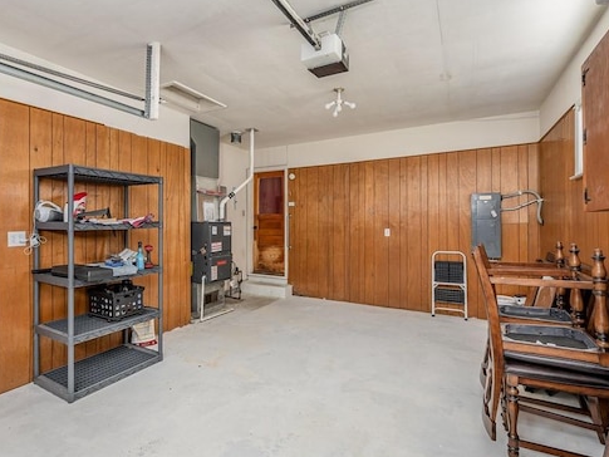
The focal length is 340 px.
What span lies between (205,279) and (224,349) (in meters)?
1.28

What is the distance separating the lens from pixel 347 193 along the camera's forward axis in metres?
5.69

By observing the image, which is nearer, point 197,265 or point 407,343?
point 407,343

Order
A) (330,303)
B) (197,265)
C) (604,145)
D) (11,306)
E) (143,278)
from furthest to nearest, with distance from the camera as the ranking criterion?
(330,303) > (197,265) > (143,278) > (11,306) > (604,145)

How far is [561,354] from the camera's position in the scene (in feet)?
6.09

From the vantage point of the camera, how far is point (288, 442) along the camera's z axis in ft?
6.68

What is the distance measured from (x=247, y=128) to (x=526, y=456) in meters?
4.68

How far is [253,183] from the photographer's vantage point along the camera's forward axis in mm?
6502

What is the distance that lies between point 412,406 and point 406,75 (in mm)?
2934

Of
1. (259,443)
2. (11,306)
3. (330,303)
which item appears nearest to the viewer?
(259,443)

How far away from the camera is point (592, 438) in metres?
2.21

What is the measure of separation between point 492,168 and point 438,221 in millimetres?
976

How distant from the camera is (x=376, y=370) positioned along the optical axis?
3.05m

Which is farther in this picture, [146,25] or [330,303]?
[330,303]

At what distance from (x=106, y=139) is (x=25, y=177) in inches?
33.3

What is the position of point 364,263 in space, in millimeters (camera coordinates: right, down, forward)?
(960, 557, 5570)

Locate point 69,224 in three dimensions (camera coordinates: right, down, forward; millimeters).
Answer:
(-1770, -34, 2392)

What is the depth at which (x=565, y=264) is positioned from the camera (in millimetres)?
2805

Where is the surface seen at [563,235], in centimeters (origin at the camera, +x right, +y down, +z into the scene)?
(254, 6, 354)

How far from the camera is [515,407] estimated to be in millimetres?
1892

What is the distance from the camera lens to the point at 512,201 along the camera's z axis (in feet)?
15.3

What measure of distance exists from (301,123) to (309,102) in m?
0.88

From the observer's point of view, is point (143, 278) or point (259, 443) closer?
point (259, 443)
